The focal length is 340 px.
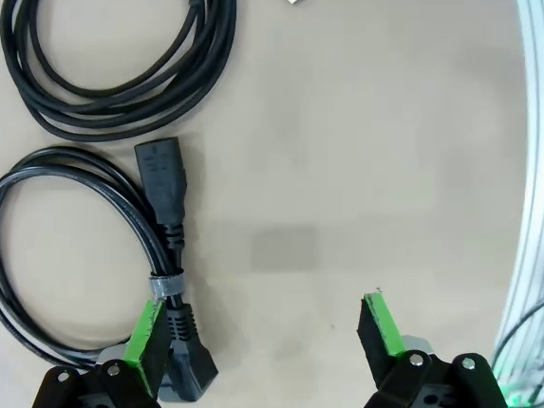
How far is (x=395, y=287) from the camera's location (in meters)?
0.205

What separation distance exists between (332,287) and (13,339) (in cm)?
25.3

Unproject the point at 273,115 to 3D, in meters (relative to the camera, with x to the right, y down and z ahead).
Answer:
(0.001, -0.047, 0.178)

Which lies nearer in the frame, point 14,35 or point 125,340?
point 14,35

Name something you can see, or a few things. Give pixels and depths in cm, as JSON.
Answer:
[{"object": "plug", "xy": [190, 354], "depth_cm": 17.9}]

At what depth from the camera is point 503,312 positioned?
21.7cm

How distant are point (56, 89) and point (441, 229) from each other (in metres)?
0.250

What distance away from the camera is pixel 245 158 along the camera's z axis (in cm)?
18.3

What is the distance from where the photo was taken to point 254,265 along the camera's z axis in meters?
0.197

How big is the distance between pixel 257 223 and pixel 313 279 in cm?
4.8

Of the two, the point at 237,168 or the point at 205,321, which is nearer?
the point at 237,168

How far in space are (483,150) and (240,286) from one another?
6.84 inches

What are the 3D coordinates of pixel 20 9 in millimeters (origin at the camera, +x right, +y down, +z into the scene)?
(-154, -121, 146)

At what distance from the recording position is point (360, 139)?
183 mm

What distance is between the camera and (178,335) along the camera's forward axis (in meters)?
0.179

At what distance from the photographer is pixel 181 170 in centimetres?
17.2

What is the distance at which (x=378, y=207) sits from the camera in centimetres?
19.2
